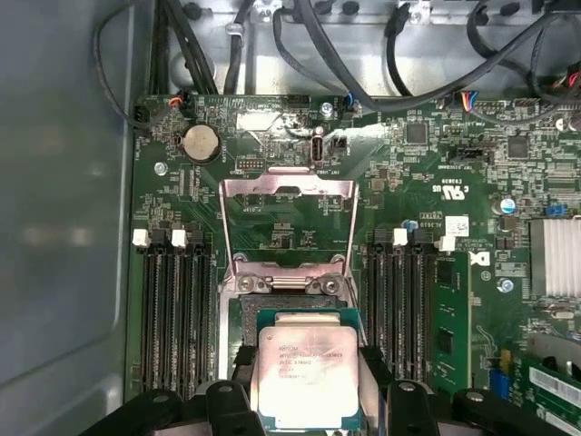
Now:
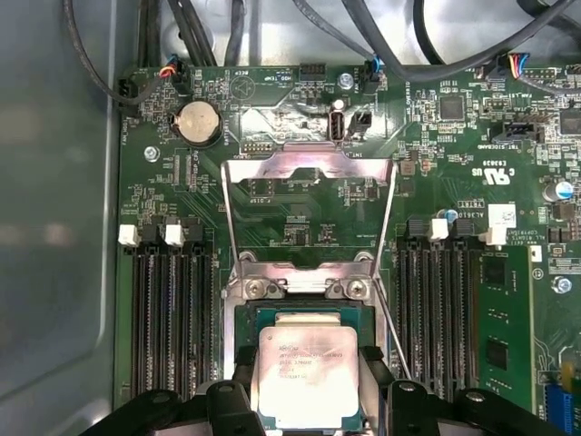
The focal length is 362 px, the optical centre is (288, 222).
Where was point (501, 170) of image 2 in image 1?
[457, 187]
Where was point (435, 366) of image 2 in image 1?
[396, 352]
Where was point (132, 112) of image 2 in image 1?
[145, 133]
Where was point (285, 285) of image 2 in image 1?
[271, 282]
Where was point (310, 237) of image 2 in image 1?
[293, 241]
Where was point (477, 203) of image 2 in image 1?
[436, 214]
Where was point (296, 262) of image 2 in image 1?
[281, 262]
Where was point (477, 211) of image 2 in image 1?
[436, 221]
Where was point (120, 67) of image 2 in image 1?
[134, 94]
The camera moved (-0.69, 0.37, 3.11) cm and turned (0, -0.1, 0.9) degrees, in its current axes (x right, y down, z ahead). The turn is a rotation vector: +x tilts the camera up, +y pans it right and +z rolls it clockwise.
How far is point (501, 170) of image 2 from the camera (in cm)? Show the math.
Same point in image 1: (457, 187)
Lens distortion: small
Corrected for the turn = (457, 187) rotated by (0, 0.1, -0.9) degrees = (457, 184)
Disparity in x = 457 - 501 = -44 px
Pixels from centre = 457 - 288 = 169 px
Depth = (focal length * move right - pixels from centre * move ahead) / disparity = (362 * (-0.69) - 169 * 3.11) / (-44) = (-249.78 - 525.59) / (-44) = -775.37 / (-44) = 17.6 cm
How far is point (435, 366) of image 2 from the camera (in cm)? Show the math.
Same point in image 1: (396, 352)
Lens distortion: small
Corrected for the turn = (396, 352) rotated by (0, 0.1, -0.9) degrees = (399, 350)
Disparity in x = 399 - 435 = -36 px
Pixels from centre = 399 - 288 = 111 px
Depth = (focal length * move right - pixels from centre * move ahead) / disparity = (362 * (-0.69) - 111 * 3.11) / (-36) = (-249.78 - 345.21) / (-36) = -594.99 / (-36) = 16.5 cm
